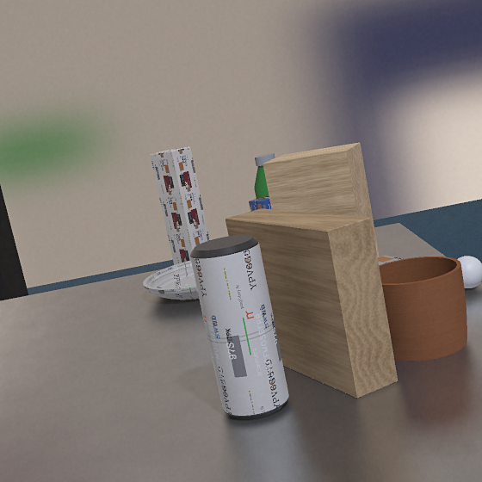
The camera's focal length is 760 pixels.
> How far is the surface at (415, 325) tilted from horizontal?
87 deg.
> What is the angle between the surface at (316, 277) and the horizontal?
90 deg.
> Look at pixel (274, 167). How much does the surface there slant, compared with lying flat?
89 deg.
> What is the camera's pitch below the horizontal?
11 deg.
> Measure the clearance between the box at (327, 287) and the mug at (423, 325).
0.02 metres.
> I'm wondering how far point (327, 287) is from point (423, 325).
0.10 metres.
